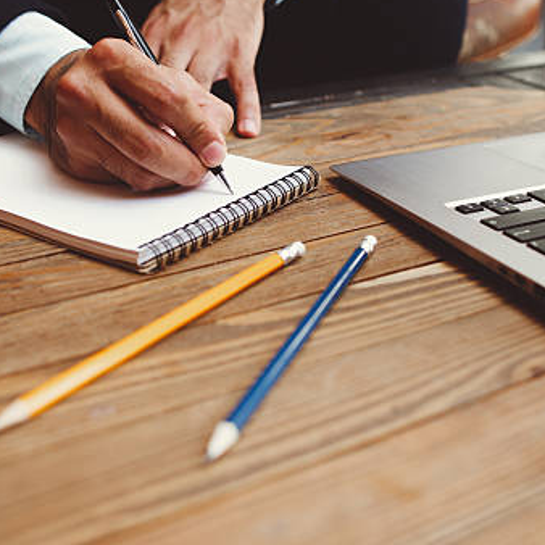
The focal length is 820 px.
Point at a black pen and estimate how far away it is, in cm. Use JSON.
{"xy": [145, 50], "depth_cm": 50.1}
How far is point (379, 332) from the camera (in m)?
0.34
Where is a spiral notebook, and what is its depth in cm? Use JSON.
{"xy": [100, 208], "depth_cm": 42.4}
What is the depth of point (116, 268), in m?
0.38
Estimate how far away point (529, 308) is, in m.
0.35
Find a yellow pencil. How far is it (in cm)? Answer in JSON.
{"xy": [136, 342], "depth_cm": 32.0}
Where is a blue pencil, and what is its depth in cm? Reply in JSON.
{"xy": [286, 355], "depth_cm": 31.3}
